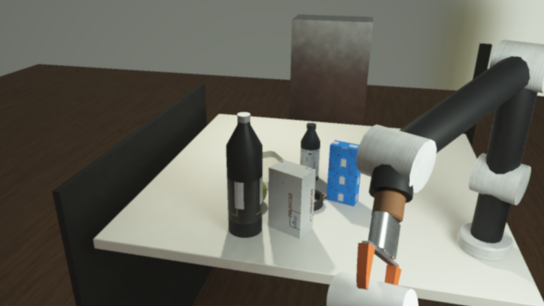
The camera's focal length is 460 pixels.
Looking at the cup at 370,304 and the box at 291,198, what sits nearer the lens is the cup.
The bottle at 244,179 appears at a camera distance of 107.2 centimetres.
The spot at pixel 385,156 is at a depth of 74.3 centimetres.
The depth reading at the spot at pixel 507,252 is 105.8 centimetres.
